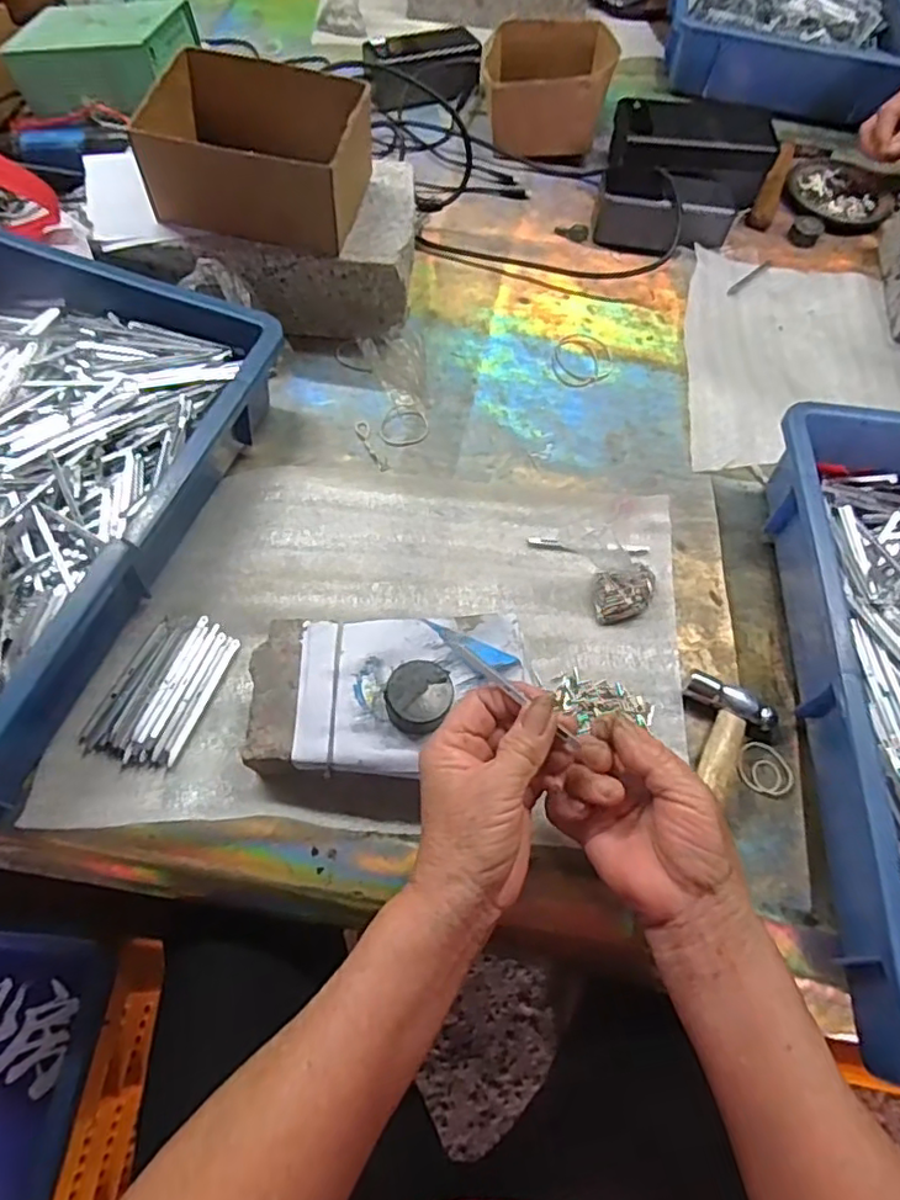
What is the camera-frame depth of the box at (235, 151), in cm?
53.9
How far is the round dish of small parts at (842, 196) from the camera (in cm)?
76.8
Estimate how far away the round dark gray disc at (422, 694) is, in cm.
40.3
